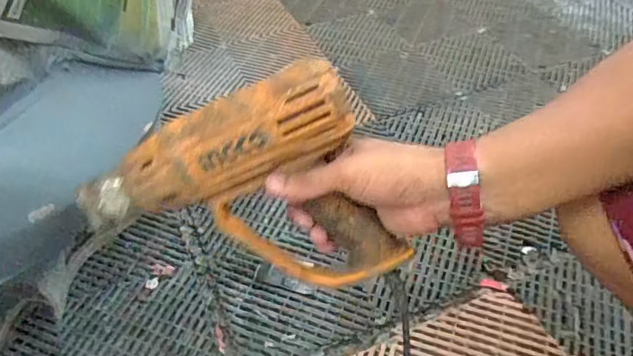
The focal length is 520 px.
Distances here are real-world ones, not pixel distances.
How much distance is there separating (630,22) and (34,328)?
1.427 metres

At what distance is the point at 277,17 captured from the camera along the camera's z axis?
133.0cm

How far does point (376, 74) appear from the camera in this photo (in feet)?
3.798

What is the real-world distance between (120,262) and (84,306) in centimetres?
8.5

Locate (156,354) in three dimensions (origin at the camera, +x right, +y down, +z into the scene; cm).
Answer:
(-21.9, 24.3, 71.7)

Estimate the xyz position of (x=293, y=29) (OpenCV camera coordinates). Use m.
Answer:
(-0.057, -0.372, 1.305)

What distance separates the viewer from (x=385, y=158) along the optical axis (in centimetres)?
38.5

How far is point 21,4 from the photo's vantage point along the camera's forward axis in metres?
0.408

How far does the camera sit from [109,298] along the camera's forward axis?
767mm

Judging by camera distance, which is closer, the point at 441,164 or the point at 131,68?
the point at 441,164

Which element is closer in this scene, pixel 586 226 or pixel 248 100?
pixel 248 100

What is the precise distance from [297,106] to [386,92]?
2.468ft

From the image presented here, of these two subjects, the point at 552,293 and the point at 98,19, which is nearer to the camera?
the point at 98,19

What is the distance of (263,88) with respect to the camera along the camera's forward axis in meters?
0.392

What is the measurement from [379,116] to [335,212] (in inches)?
25.88

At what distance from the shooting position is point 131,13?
23.50 inches

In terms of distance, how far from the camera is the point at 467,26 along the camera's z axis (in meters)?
1.320

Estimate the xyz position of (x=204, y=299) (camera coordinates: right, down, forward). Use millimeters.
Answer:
(-166, 181, 774)

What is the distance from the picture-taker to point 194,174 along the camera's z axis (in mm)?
398

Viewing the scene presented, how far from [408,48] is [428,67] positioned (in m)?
0.087

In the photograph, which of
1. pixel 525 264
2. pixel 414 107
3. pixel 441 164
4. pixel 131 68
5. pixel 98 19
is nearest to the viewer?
pixel 441 164

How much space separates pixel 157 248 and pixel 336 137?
53.2 cm

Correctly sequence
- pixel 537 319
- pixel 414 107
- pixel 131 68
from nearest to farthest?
1. pixel 131 68
2. pixel 537 319
3. pixel 414 107
